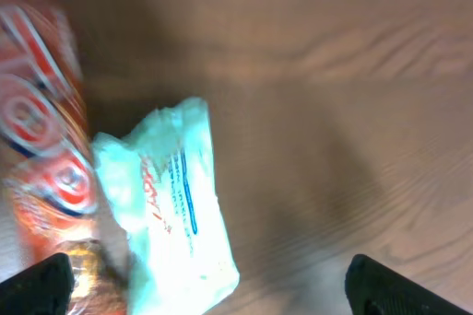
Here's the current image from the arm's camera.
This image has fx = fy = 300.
<question>By how much should the gripper move forward to bring its tips level with the pale green packet located at x=154, y=166? Report lengths in cm.</question>
<answer>5.5 cm</answer>
<question>If the gripper were to line up with the pale green packet located at x=154, y=166, would it shift left or right?</question>
<answer>left</answer>
<question>what sideways move puts the gripper in line with the red snack packet located at x=13, y=33? Report lengths in cm.</question>
<answer>left: 8.0 cm</answer>
